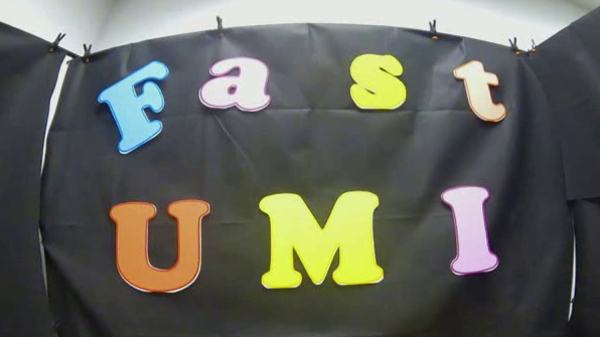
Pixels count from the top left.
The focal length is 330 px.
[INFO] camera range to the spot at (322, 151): 97.1 centimetres.
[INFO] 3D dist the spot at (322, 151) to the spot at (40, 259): 96.1 centimetres.
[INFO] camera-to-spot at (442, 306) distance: 79.7 centimetres.
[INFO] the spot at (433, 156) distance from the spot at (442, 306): 52.1 centimetres.
